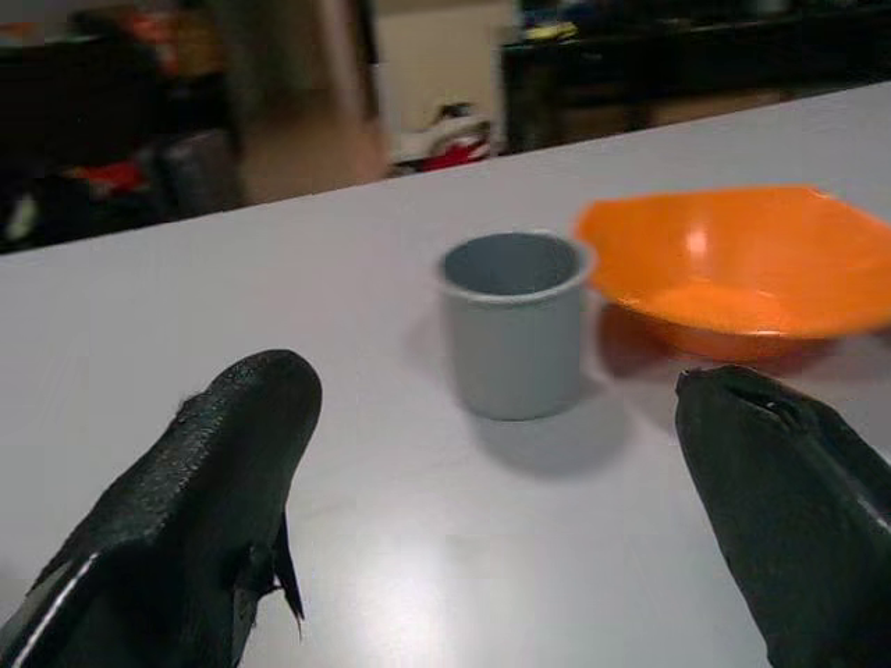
How much jaw opening does the grey cup at <511, 284> require? -> 0.068 m
Next: overall length of the grey cup at <511, 284>. -> 0.106 m
If I'm looking through this camera, how far away is the bowl at <741, 274>? -> 0.390 m
